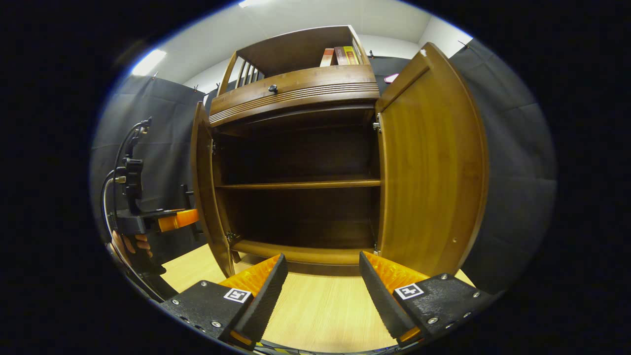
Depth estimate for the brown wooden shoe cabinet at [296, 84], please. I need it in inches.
14.5 inches
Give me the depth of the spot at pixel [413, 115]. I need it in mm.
174 millimeters
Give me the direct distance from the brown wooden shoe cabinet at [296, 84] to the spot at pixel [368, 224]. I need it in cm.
74.0 centimeters
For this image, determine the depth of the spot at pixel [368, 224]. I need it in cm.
73.2 centimeters
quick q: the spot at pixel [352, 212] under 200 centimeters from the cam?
yes
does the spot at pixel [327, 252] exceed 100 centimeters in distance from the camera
no
